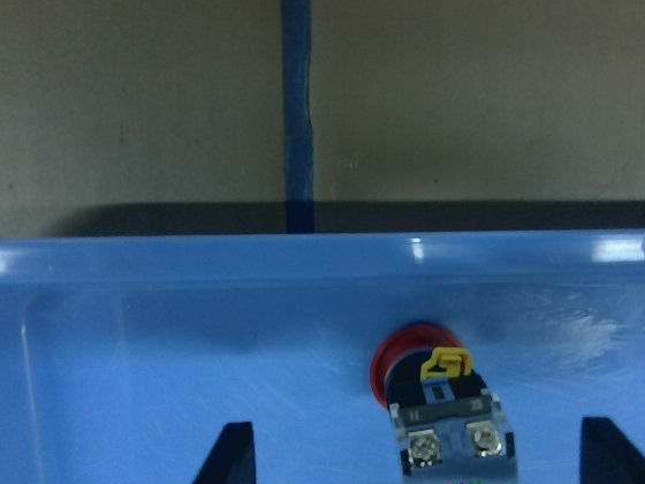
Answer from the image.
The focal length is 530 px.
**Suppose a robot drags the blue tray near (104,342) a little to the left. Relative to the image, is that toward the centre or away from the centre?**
away from the centre

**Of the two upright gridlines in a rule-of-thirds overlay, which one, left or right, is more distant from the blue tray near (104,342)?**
right

